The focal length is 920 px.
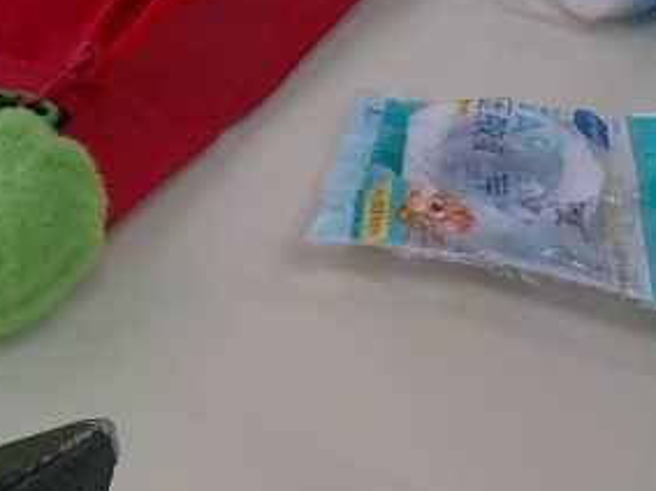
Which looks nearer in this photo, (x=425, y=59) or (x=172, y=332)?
(x=172, y=332)

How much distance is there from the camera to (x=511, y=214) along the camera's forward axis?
0.222 m

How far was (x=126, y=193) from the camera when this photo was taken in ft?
0.699

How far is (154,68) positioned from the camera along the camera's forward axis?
24.8 centimetres

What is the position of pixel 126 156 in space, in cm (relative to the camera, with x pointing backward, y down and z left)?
(-22.2, -2.1, 4.8)

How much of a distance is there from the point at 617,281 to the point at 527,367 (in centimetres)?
3.4

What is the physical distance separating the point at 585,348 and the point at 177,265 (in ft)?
0.296

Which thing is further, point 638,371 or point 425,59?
point 425,59

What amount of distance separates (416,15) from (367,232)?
4.10 inches

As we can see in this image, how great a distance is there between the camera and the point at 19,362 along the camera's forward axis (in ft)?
0.577

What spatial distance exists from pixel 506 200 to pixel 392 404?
70 mm

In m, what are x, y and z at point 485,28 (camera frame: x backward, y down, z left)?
(-0.287, -0.065, -0.048)

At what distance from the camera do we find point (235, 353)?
0.183 metres

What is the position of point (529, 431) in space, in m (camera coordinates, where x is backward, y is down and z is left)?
(-0.176, 0.037, -0.040)

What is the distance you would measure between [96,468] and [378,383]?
0.094 metres

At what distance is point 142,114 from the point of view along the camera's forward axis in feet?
0.768

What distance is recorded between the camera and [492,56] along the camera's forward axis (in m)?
0.277

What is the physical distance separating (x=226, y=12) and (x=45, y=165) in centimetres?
10.0

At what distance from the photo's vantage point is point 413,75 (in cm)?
26.6

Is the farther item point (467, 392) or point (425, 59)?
point (425, 59)

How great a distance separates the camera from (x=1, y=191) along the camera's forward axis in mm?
182
